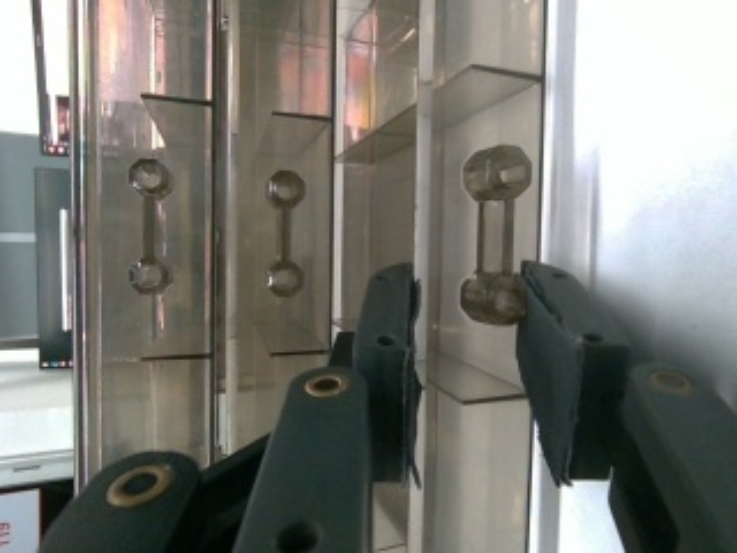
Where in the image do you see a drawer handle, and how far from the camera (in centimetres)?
(494,236), 9 cm
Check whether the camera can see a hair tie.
No
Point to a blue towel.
Not in this picture
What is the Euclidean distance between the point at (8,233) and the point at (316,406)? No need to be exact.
Approximately 183 cm
